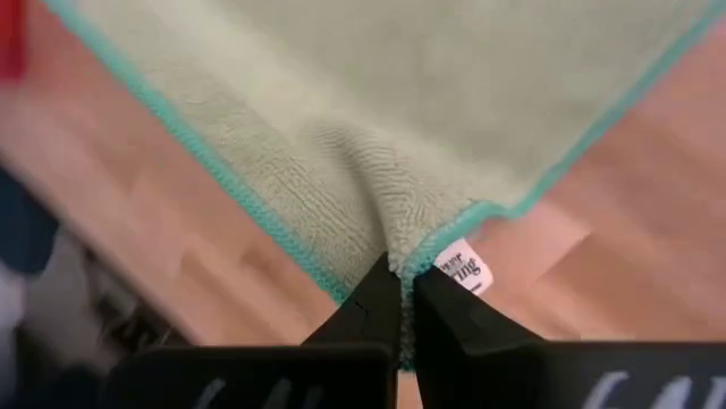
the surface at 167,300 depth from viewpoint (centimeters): 37.4
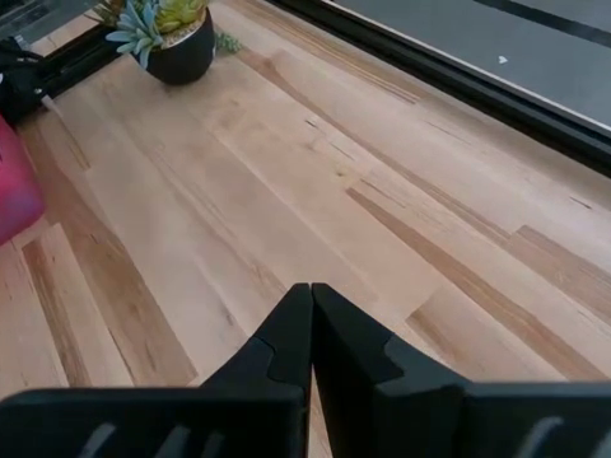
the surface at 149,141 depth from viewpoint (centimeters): 44.2
